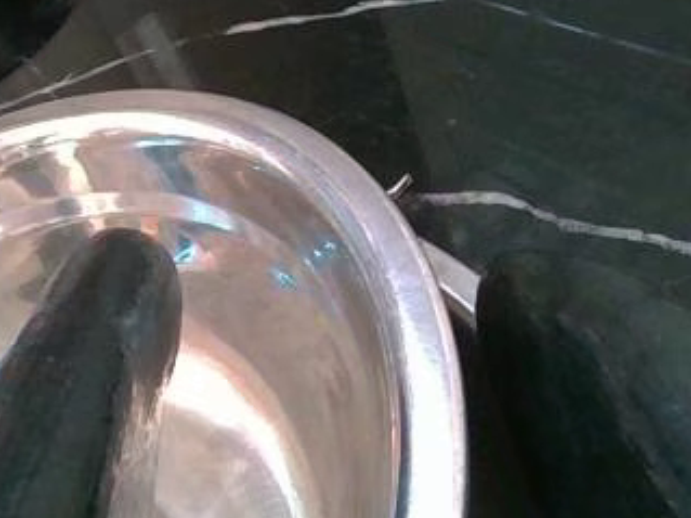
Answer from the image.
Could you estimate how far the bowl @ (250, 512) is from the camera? 131 mm
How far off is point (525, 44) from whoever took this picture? 212 mm
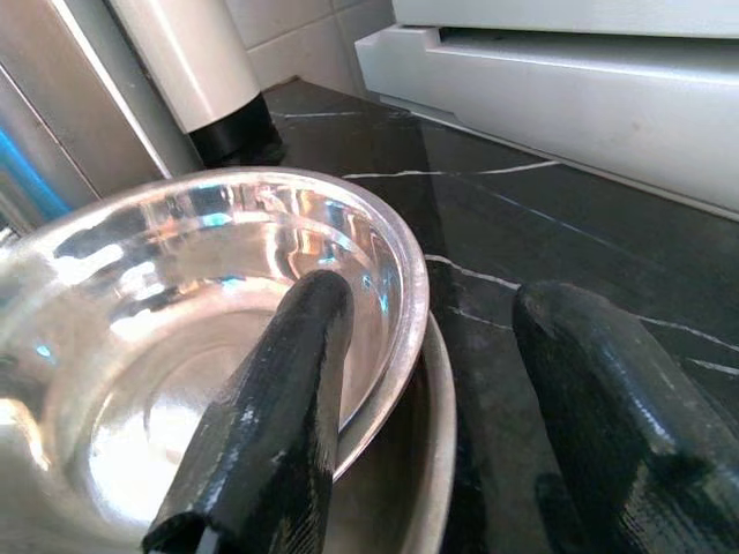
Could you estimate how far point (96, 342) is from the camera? 169 mm
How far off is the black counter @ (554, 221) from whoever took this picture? 207 mm
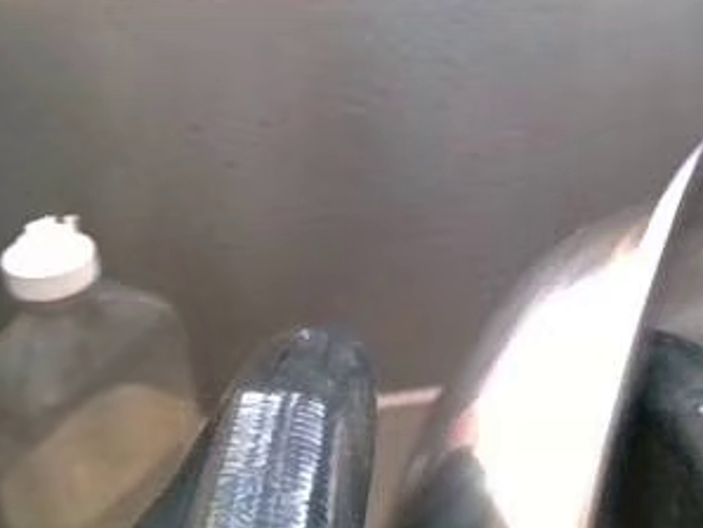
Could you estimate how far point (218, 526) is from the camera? 63 mm
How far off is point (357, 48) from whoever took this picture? 367 mm
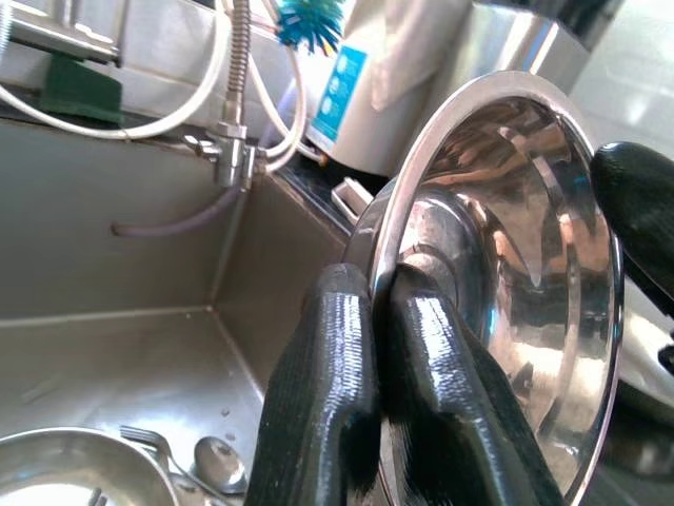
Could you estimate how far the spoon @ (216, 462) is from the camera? 373 mm
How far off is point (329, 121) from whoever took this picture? 484 mm
